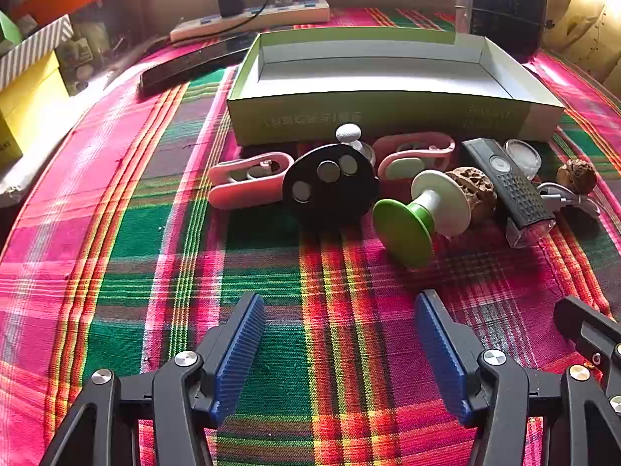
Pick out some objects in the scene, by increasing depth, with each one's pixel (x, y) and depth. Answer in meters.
- black rectangular device: [525, 216]; 0.127 m
- green and white knob: [439, 204]; 0.127 m
- black round disc: [334, 185]; 0.146 m
- white cable: [555, 196]; 0.149 m
- green open box: [296, 85]; 0.245 m
- black rectangular device: [231, 51]; 0.294 m
- white power strip: [317, 11]; 0.386 m

